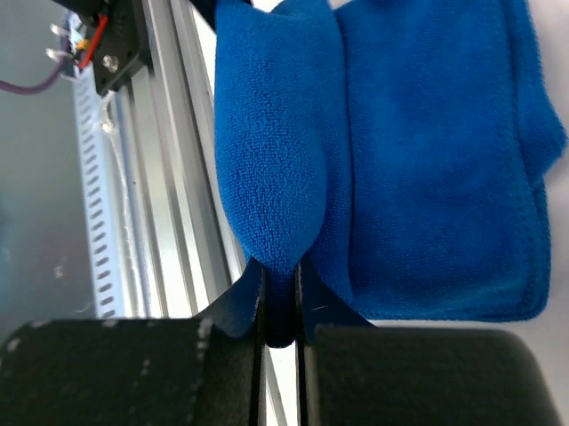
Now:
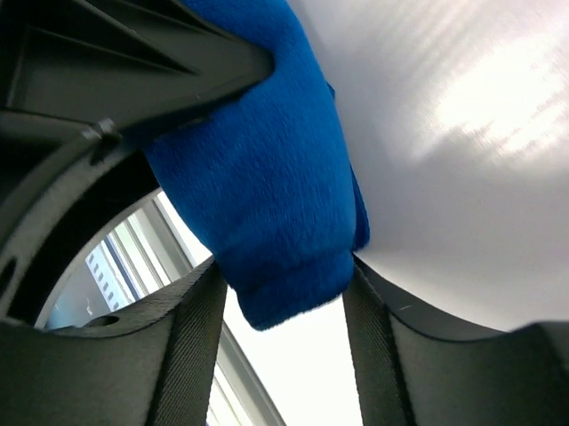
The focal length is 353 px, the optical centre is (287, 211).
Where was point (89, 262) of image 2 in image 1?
[91, 216]
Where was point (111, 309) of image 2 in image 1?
[94, 276]
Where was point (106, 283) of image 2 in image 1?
[103, 245]
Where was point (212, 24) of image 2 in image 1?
moved
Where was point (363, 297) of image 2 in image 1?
on the gripper
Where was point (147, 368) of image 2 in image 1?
on the gripper
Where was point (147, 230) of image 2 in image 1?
[193, 201]
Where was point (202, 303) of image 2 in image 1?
on the gripper
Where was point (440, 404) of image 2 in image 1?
on the gripper
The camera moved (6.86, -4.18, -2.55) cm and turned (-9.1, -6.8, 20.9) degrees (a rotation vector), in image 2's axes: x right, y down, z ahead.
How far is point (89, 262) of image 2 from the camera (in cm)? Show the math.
Same point in image 1: (91, 216)
Lens distortion: small
Without the rotation = (91, 216) rotated by (9.1, 6.8, -20.9) degrees = (146, 221)
Disparity in x = 146 - 89 = 57 px
Pixels from centre = 146 - 287 = -141 px
Depth = (focal length * move right - pixels from centre * move ahead) / disparity = (353 * 6.86 - (-141) * (-2.55)) / 57 = (2421.58 - 359.55) / 57 = 2062.03 / 57 = 36.2 cm
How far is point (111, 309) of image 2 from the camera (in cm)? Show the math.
Same point in image 1: (94, 276)
Lens distortion: small
Without the rotation = (94, 276) rotated by (9.1, 6.8, -20.9) degrees = (172, 271)
Disparity in x = 172 - 111 = 61 px
Pixels from centre = 172 - 287 = -115 px
Depth = (focal length * move right - pixels from centre * move ahead) / disparity = (353 * 6.86 - (-115) * (-2.55)) / 61 = (2421.58 - 293.25) / 61 = 2128.33 / 61 = 34.9 cm
